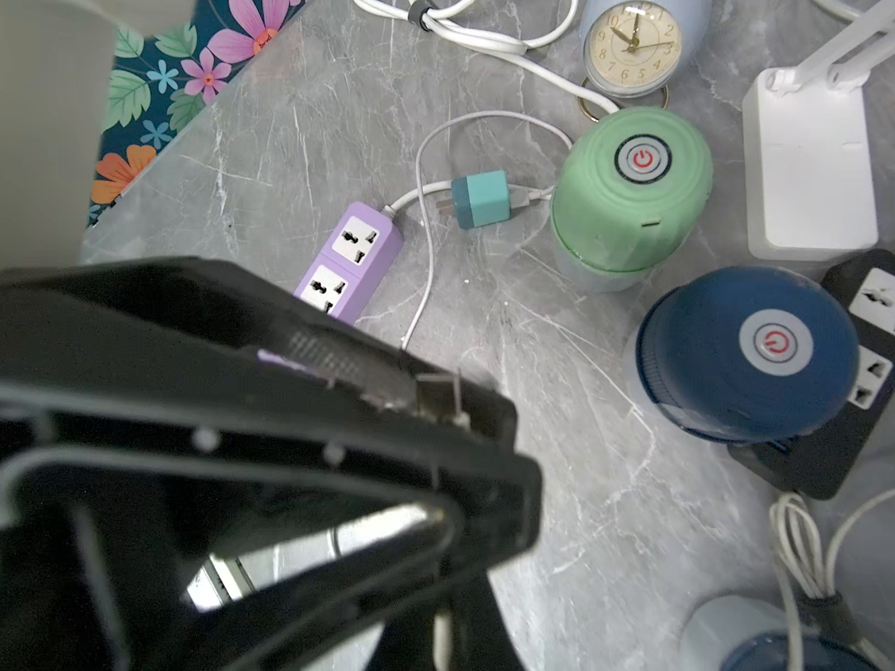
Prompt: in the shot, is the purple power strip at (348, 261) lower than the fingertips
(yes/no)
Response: no

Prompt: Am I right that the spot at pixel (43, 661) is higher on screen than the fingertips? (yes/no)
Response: no

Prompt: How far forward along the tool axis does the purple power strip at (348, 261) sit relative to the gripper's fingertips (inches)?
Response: 9.9in

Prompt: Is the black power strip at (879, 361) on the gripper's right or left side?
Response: right

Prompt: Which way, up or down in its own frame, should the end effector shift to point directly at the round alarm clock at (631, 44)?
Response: up

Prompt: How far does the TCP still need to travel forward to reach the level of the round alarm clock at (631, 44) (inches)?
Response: 10.6in

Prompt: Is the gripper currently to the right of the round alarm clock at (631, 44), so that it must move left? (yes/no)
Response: no

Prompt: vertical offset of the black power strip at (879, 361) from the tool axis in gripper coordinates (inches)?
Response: 1.4in down

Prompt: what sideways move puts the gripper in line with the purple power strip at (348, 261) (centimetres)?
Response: 7.5cm to the left

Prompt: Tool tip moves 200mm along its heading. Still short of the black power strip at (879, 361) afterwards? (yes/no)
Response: no

